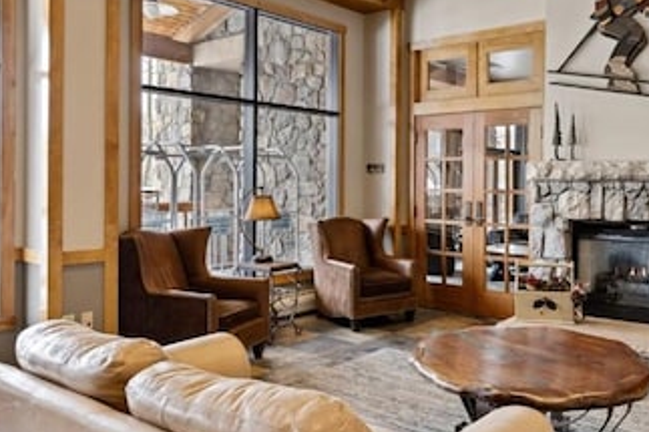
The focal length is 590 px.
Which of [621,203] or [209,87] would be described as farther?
[209,87]

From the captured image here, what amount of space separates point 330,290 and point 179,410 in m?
4.10

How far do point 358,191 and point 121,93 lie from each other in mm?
2698

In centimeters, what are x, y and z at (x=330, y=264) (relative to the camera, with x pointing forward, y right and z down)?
(547, 9, 44)

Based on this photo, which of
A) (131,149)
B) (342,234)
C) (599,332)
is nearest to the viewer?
(599,332)

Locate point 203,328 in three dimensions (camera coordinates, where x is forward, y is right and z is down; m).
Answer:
(4.10, -0.75, 0.73)

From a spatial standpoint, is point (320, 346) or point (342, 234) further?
point (342, 234)

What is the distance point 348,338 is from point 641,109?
3023 millimetres

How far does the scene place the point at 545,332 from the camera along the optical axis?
10.1 ft

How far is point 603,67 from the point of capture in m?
4.36

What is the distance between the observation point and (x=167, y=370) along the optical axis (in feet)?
5.09

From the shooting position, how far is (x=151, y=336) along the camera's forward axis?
14.4 ft

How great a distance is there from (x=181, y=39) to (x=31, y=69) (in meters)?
1.47

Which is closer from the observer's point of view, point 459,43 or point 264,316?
point 264,316

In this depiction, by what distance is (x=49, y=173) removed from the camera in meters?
3.92

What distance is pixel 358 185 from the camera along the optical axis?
6.53 meters

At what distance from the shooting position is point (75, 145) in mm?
4025

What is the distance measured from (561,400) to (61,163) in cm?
324

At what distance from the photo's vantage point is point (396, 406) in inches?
138

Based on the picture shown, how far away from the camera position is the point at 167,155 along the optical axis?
5319mm

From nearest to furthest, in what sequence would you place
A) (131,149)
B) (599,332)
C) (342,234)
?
1. (599,332)
2. (131,149)
3. (342,234)

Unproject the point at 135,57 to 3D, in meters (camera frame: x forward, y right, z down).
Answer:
(4.81, -1.40, -1.22)

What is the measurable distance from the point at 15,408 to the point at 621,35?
438 cm
